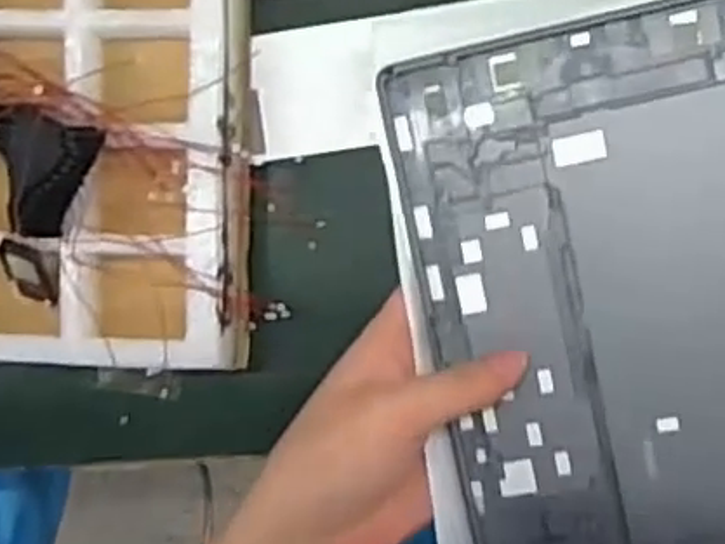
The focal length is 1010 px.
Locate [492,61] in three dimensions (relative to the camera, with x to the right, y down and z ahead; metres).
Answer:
(0.053, -0.085, 0.409)

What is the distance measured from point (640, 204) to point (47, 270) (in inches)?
10.23

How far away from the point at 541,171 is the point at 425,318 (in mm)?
77

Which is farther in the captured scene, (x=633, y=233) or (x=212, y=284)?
(x=212, y=284)

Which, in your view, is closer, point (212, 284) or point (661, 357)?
point (661, 357)

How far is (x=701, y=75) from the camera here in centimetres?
39.0

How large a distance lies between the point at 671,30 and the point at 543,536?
0.21 m

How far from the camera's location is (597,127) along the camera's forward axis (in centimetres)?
40.1

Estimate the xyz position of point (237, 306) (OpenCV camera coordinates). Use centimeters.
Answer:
(-5.5, 1.6, 46.5)

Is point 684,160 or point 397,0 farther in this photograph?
point 397,0

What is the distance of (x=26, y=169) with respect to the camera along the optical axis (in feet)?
1.44

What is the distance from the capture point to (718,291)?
391 millimetres

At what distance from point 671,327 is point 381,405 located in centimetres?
12.1

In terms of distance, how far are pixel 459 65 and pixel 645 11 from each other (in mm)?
77

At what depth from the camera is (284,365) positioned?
0.50m

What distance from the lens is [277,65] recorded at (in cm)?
47.3

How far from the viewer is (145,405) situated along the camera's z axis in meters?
0.49

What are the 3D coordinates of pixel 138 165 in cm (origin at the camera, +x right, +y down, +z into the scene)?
(-9.7, -4.6, 45.9)

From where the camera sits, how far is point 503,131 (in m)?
0.41

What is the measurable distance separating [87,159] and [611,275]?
22.5 cm

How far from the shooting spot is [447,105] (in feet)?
1.35
